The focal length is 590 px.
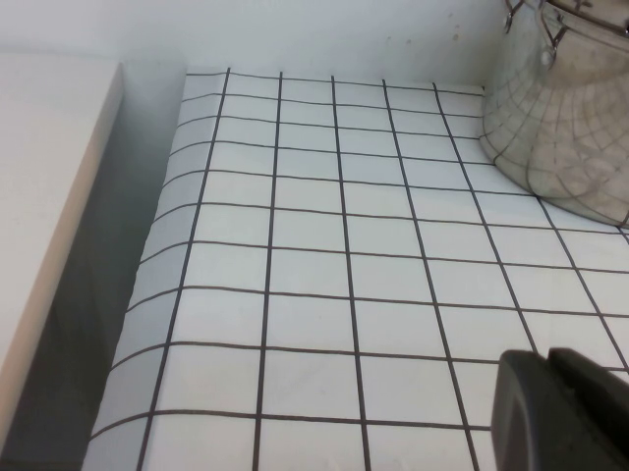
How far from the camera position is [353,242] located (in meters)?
0.386

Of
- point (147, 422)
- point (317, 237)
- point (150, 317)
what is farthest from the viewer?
point (317, 237)

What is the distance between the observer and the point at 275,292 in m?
0.344

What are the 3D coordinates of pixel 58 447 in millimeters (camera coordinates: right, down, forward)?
(-284, 231, 675)

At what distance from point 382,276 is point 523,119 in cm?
17.5

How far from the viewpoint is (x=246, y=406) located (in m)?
0.283

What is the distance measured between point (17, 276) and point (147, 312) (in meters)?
0.080

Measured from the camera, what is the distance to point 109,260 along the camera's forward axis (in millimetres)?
713

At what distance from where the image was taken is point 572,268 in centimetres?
38.4

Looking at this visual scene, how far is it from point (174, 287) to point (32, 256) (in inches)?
3.51

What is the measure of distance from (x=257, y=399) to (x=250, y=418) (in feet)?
0.034

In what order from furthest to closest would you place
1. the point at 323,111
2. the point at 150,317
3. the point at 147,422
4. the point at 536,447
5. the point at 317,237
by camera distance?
the point at 323,111, the point at 317,237, the point at 150,317, the point at 147,422, the point at 536,447

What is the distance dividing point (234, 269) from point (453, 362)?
0.137m

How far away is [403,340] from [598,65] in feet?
0.701

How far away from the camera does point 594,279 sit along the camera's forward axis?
1.239 feet

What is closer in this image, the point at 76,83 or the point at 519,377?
the point at 519,377

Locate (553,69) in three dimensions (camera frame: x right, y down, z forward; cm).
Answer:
(16.2, -11.7, 40.0)

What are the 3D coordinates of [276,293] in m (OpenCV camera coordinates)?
(-0.020, 0.029, 0.344)

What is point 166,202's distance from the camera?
41.6cm

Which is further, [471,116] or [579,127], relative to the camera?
[471,116]

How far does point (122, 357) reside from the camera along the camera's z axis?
315 millimetres

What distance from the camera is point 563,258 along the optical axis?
1.283ft

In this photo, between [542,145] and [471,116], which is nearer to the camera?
[542,145]
